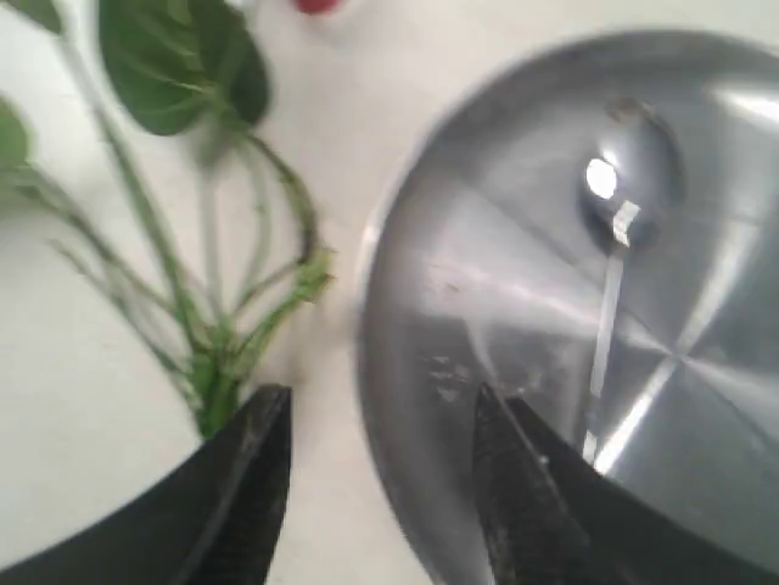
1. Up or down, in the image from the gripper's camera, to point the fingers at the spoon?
Up
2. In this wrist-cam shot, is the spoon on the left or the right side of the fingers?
Right
